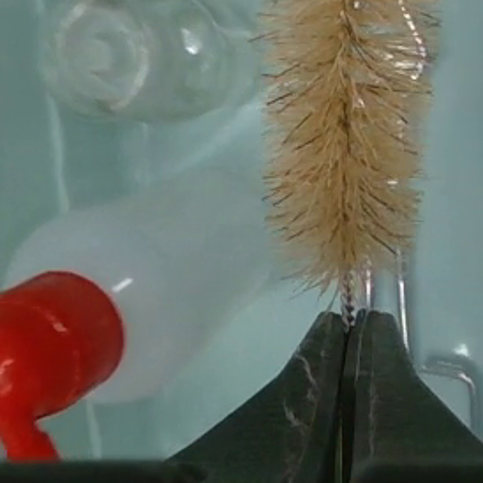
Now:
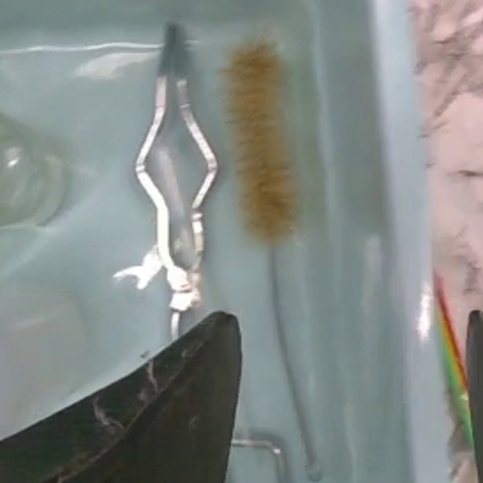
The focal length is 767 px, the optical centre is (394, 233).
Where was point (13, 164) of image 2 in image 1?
[193, 50]
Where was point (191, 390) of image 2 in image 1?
on the gripper
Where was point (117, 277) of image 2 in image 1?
hidden
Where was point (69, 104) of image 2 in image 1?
out of view
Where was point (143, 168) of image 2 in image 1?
hidden
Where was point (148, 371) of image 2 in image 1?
on the gripper
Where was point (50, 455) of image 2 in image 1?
on the gripper
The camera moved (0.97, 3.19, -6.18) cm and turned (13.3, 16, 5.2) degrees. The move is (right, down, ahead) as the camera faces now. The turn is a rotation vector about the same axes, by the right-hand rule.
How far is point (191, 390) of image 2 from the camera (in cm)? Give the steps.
In image 1: it moves with the camera, so can't triangulate
Estimated depth ≈ 10.9 cm
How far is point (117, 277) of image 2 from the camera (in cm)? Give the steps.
In image 1: hidden, so can't triangulate
Estimated depth ≈ 34.3 cm
